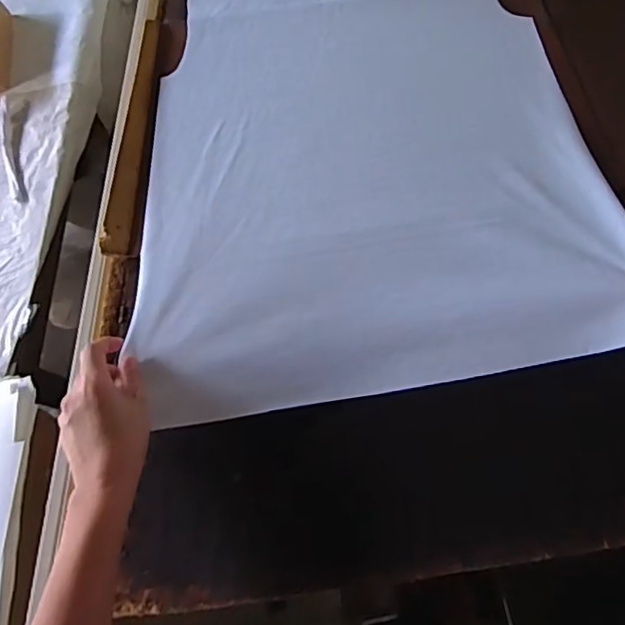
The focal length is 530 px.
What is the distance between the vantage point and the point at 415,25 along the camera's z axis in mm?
727

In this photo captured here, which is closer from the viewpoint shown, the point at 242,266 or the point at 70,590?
the point at 70,590

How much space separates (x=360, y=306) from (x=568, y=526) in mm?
275

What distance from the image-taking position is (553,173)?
58.6 centimetres

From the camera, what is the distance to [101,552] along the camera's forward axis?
1.518 feet

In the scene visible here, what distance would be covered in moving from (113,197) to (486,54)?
541mm

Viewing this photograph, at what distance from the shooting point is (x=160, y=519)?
0.542 m

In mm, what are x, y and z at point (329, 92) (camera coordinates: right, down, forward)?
(25, -312, 696)

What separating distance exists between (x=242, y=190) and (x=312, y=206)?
95mm

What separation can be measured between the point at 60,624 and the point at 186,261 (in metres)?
0.323

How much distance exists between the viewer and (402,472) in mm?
580

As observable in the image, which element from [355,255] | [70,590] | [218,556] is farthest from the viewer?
[355,255]

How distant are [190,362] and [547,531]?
1.200 ft

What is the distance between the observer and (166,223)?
0.653 metres

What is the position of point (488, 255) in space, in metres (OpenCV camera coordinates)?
(0.197, -0.065, 0.566)

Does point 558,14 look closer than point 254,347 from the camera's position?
No

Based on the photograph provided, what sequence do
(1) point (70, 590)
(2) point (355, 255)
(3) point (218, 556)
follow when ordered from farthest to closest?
(2) point (355, 255), (3) point (218, 556), (1) point (70, 590)

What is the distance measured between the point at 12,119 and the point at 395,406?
0.975 meters

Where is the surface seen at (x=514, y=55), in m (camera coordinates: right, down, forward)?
(0.289, -0.365, 0.664)

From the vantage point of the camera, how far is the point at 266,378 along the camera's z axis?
570mm

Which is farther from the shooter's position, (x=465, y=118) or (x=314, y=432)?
(x=465, y=118)

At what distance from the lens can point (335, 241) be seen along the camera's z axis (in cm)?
60.7

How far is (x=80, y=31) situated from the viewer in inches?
45.12
